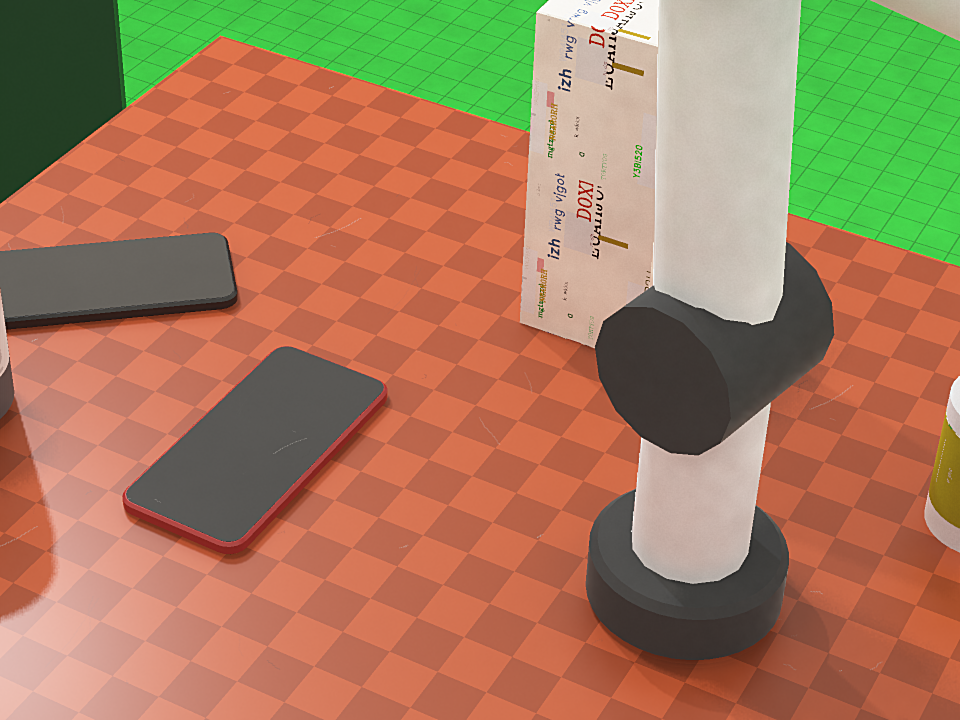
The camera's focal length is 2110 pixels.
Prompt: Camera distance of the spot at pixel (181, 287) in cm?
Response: Roughly 122.0 cm.

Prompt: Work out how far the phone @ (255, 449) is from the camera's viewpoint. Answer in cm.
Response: About 111.1 cm.

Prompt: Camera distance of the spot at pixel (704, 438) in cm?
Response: The camera is 92.4 cm from the spot at pixel (704, 438).

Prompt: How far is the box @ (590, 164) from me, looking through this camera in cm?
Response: It's roughly 112.9 cm from the lens.

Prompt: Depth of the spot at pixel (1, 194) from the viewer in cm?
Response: I'd estimate 235.2 cm.

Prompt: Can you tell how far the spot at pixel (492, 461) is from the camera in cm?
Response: Its depth is about 112.2 cm.

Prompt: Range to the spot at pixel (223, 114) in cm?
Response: Looks like 138.4 cm.

